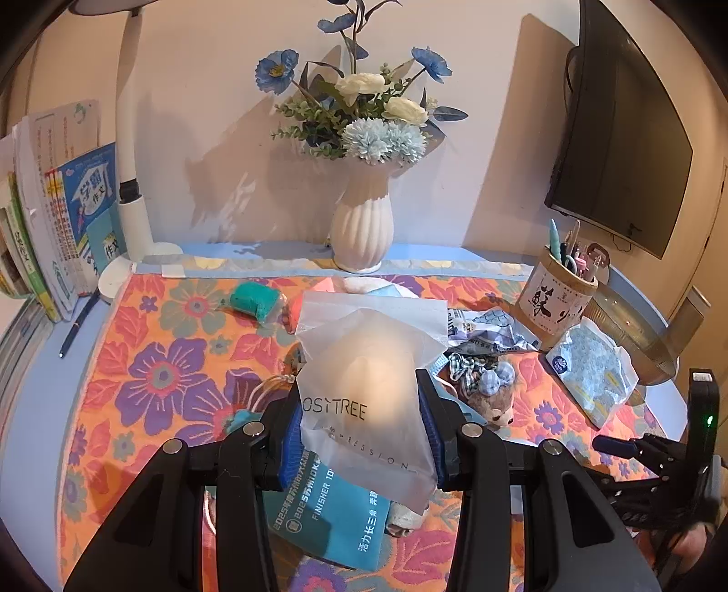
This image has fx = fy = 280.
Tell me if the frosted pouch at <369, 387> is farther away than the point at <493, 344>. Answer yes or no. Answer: No.
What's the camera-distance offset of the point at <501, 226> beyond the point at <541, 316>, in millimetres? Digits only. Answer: 238
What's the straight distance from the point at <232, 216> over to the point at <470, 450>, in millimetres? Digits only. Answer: 472
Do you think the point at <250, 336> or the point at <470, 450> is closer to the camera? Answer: point at <470, 450>
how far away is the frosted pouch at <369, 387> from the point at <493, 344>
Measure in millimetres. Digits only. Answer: 213
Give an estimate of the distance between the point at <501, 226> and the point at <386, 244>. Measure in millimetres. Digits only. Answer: 322
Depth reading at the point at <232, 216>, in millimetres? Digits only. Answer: 421
